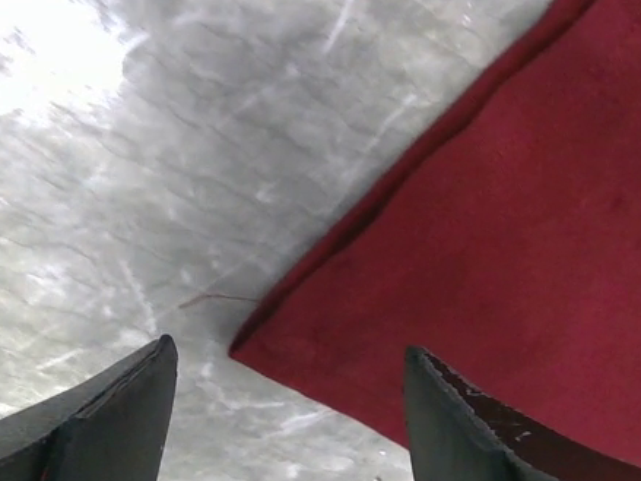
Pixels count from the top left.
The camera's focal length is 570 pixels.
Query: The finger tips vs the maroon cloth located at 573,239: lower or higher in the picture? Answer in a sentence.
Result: In the picture, the finger tips appear lower than the maroon cloth located at 573,239.
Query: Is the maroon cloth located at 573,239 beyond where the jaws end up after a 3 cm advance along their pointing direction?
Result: Yes
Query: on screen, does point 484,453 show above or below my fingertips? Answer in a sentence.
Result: In the photo, point 484,453 is below the fingertips.
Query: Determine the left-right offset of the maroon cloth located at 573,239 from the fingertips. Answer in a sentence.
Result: The left-right offset of the maroon cloth located at 573,239 with respect to the end effector is 9 cm to the right.
